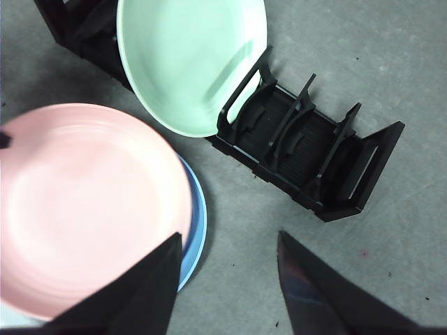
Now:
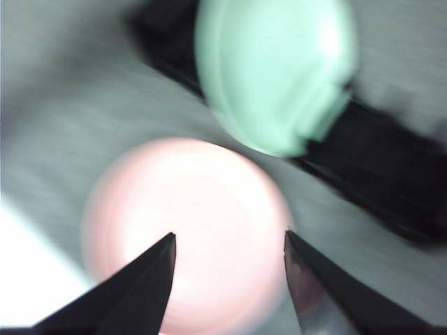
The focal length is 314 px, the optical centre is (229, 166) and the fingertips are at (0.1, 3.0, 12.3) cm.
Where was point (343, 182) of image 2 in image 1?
[253, 160]
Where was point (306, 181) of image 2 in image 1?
[223, 161]
